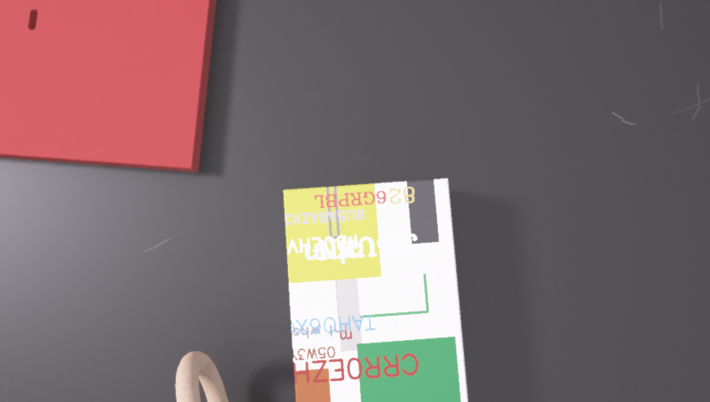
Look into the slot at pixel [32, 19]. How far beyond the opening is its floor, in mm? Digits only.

5

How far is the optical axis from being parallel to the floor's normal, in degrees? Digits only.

6

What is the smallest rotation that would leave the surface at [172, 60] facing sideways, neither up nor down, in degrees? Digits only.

90

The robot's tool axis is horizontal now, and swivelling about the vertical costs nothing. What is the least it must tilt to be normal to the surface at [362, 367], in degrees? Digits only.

90

